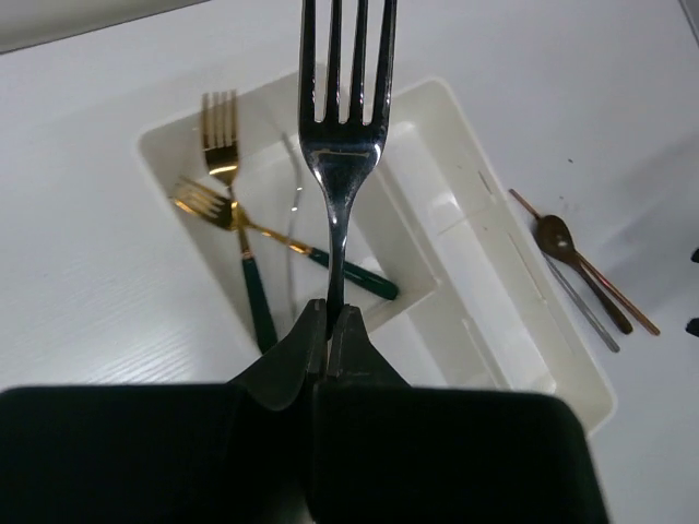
measured depth of the white tray @ (459, 120) = 34 centimetres
the silver fork @ (344, 142)–the surface at (594, 311) distance = 41 centimetres
farther from camera (the silver fork @ (344, 142) vs the surface at (595, 66)) = The surface at (595, 66)
camera range to the surface at (34, 112) = 30 centimetres
the surface at (594, 311) or the surface at (206, 265) farther away = The surface at (594, 311)
the surface at (581, 360) z distance from camera = 36 centimetres
distance from camera to the surface at (547, 99) = 44 centimetres
the surface at (629, 424) depth value = 44 centimetres
